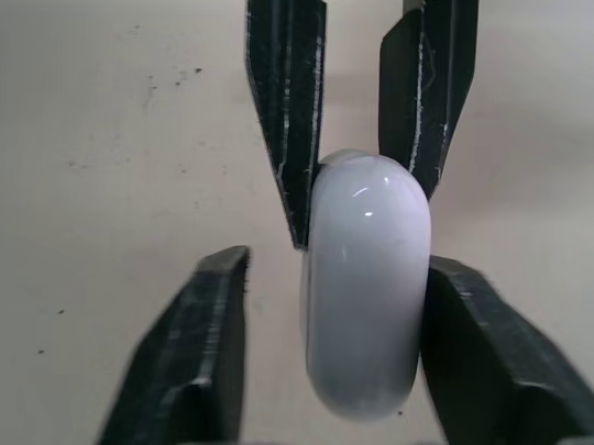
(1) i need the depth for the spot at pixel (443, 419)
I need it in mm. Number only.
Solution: 69
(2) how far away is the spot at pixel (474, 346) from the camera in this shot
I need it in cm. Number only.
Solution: 7
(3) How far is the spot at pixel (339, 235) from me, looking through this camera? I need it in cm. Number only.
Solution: 8
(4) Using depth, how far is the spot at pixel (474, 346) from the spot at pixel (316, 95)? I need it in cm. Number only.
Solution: 5
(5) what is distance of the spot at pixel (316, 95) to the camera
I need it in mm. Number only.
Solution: 84
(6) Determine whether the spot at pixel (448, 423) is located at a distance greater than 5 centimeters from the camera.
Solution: yes
